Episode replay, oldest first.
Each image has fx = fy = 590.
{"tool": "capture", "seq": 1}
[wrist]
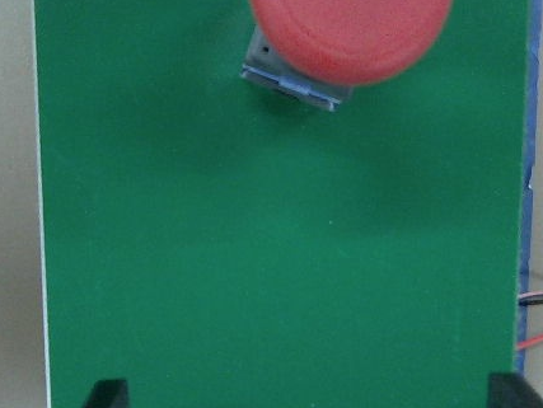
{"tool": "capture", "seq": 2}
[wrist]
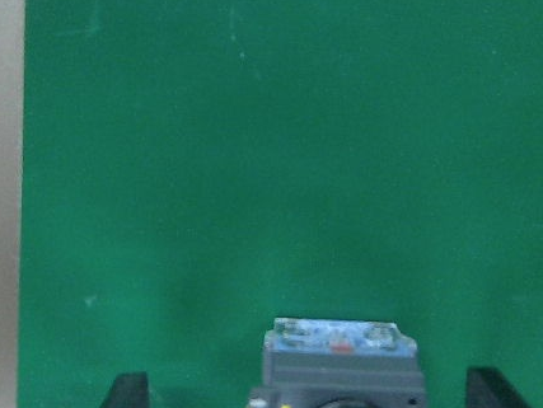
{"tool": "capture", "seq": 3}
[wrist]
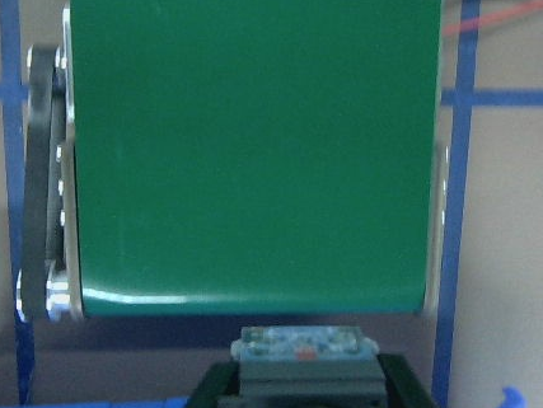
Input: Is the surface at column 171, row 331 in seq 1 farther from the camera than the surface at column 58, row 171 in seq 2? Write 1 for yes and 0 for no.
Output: 1
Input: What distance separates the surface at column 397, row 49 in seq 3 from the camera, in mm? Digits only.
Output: 238
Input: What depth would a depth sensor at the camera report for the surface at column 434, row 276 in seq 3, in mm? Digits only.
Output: 262
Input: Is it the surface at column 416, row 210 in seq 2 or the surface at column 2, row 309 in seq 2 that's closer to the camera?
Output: surface at column 416, row 210 in seq 2
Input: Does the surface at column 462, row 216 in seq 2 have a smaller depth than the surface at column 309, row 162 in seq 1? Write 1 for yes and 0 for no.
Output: 1
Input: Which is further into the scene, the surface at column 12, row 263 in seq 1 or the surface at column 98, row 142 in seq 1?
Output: surface at column 12, row 263 in seq 1
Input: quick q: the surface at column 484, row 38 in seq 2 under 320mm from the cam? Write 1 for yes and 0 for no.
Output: 1
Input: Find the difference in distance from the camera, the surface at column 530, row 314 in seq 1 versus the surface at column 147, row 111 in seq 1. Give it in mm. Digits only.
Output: 101
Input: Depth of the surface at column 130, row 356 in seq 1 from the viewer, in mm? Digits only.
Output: 183
